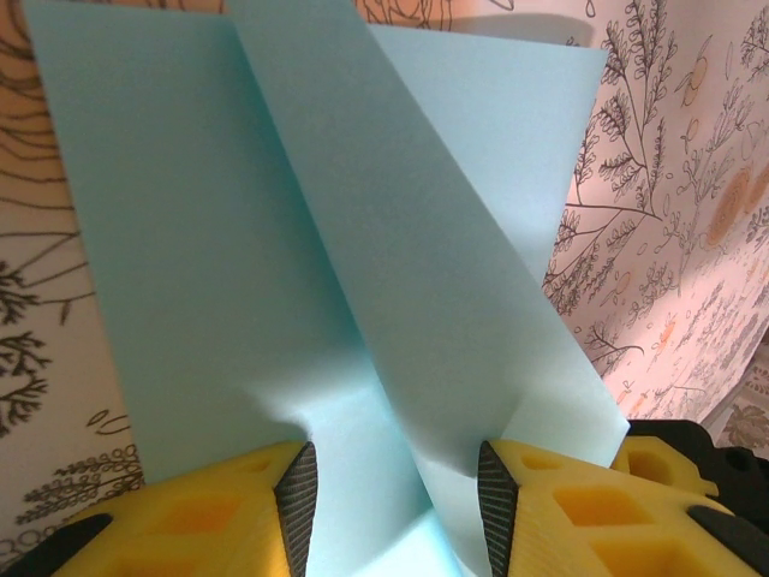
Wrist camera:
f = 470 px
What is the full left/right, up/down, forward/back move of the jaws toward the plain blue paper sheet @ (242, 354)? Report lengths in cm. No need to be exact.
left 2, up 3, back 1

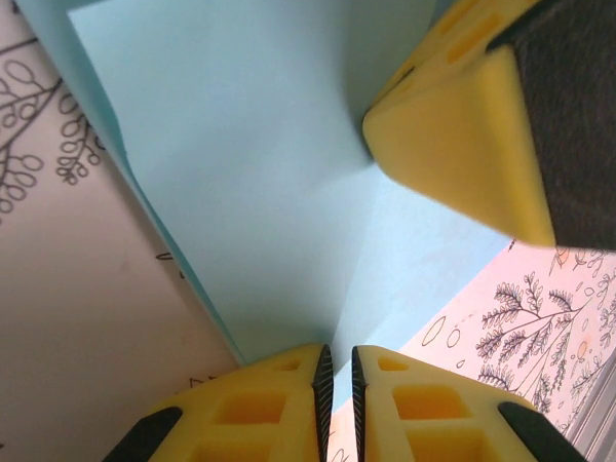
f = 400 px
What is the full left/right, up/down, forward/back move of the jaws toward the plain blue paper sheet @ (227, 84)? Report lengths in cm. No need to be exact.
left 2, up 6, forward 0

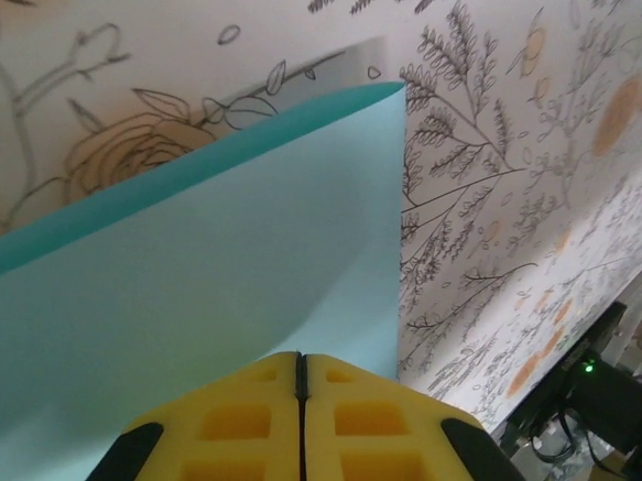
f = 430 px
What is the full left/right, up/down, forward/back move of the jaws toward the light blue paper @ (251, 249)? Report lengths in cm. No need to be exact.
left 1, up 3, back 0

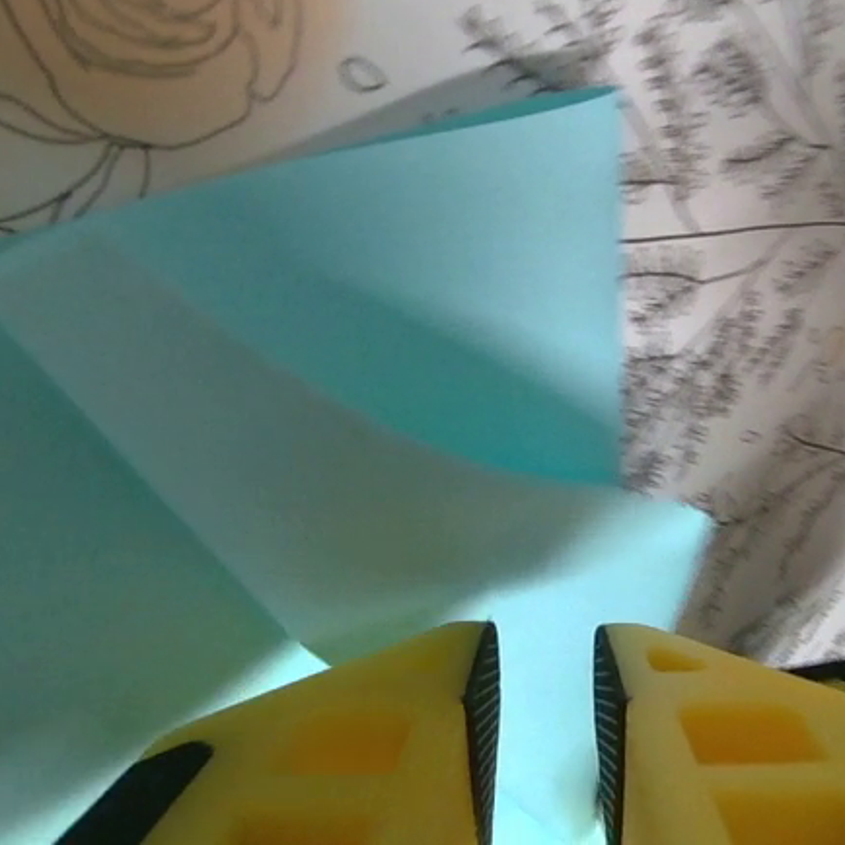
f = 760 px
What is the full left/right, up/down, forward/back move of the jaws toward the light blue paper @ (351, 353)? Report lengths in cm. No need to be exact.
left 2, up 4, forward 1

